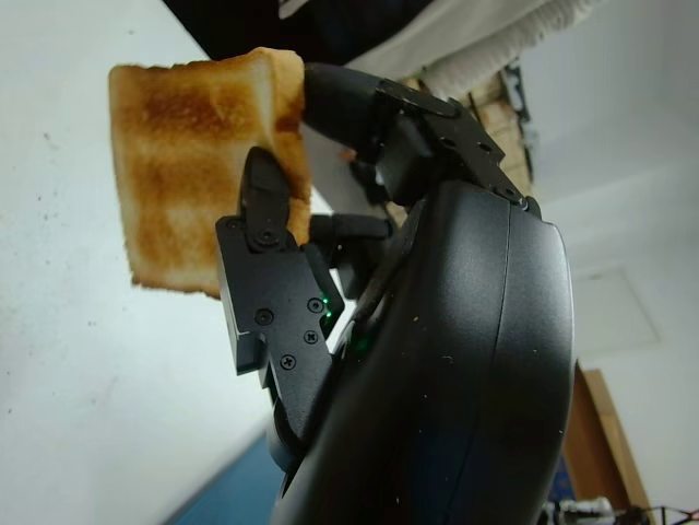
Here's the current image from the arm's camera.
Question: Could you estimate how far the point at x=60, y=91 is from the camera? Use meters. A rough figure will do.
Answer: Roughly 0.25m.

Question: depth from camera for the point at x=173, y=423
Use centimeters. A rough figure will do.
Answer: About 24cm from the camera.

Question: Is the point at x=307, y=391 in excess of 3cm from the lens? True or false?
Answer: true

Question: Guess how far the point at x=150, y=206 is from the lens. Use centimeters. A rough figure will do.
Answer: Around 12cm.

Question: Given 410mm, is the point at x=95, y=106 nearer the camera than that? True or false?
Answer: true

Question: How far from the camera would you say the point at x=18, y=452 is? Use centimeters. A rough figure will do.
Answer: 16cm from the camera.

